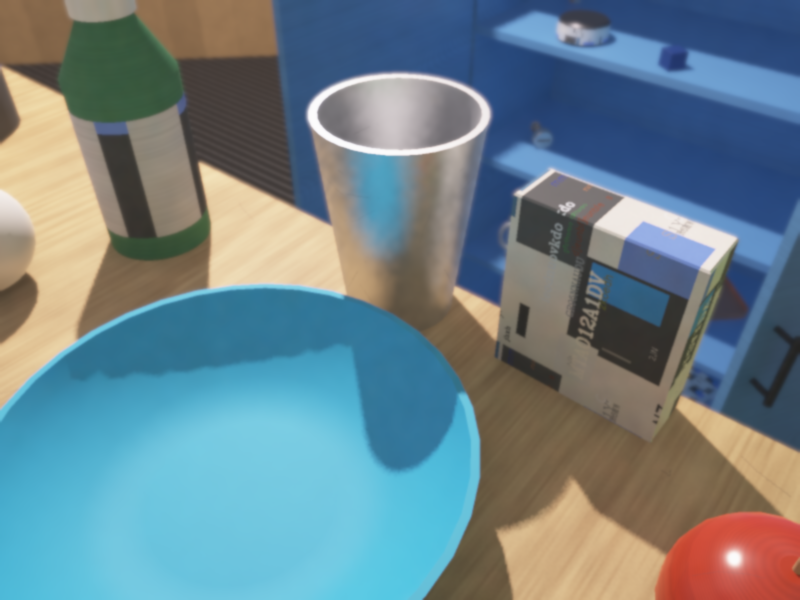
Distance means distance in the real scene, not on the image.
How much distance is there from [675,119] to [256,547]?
54.32 inches

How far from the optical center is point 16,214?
0.346m

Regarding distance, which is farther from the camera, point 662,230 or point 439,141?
point 439,141

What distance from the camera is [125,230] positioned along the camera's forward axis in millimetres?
373

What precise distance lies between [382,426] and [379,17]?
906 millimetres

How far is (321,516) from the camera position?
259 millimetres

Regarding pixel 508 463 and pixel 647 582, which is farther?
pixel 508 463

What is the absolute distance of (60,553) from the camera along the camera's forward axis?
238mm

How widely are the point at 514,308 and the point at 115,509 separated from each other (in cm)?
17.6

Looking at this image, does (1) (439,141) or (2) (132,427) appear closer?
(2) (132,427)

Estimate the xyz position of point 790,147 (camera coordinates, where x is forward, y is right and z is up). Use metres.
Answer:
(1.292, 0.717, 0.280)

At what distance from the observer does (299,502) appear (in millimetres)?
263

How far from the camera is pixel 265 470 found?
275 mm

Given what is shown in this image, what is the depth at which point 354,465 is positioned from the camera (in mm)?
276

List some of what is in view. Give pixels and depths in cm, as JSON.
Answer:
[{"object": "bowl", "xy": [238, 455], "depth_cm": 28.0}, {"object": "bottle", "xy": [133, 131], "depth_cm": 33.7}]

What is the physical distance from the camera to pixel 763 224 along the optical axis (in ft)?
3.904

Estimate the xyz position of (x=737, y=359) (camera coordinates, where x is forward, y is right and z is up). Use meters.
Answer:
(0.790, 0.379, -0.067)

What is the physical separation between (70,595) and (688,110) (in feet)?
4.643
